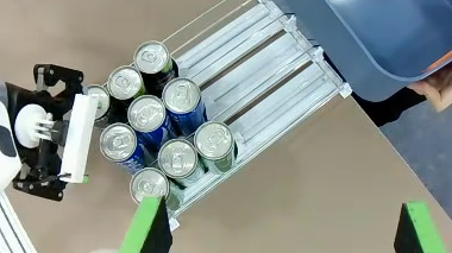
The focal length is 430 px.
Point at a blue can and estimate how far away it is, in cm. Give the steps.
Pixel: (183, 102)
Opposite edges: (168, 112), (201, 99)
Apparent size = sqrt((201 - 168)^2 + (112 - 99)^2) = 35 px
True size: about 4.8 cm
Distance = focal length * true size / apparent size = 430 * 4.8 / 35 = 59.0 cm
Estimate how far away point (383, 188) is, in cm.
67.8
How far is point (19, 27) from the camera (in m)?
0.731
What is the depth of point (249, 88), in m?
0.717
